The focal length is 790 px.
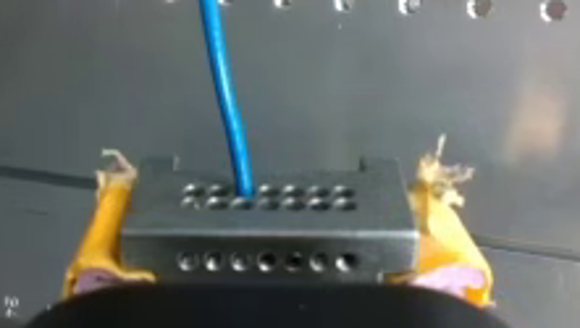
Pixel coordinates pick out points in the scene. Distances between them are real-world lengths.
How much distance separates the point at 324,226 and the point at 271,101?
0.14 meters

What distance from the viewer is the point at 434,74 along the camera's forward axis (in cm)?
23.7

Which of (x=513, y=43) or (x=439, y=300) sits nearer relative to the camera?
(x=439, y=300)

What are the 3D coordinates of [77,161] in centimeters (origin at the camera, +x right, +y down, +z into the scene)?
(-7.7, -0.1, 28.6)

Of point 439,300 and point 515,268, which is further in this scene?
point 515,268

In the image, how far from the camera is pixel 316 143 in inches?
10.00

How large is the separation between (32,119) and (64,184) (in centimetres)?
2.7

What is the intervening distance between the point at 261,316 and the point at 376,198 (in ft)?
0.15

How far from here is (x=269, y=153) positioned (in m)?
0.26

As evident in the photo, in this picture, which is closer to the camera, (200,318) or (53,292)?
(200,318)

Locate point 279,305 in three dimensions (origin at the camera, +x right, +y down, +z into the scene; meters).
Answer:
(-0.001, 0.016, 0.090)

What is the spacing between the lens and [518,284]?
0.24 metres

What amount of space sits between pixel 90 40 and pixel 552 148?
0.513 feet

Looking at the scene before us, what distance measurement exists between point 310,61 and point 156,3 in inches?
2.25

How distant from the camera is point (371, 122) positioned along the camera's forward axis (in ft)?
0.81

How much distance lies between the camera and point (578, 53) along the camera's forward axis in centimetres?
22.3

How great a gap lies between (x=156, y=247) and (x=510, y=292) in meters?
0.15

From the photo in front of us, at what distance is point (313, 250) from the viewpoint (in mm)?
123

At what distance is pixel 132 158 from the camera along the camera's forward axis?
10.95 inches

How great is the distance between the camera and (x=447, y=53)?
0.771 feet

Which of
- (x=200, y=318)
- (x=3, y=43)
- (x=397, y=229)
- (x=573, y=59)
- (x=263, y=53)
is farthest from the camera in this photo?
(x=3, y=43)

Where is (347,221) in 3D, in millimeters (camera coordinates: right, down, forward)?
(9, 9, 124)

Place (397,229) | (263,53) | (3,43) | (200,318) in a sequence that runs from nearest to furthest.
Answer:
(200,318)
(397,229)
(263,53)
(3,43)
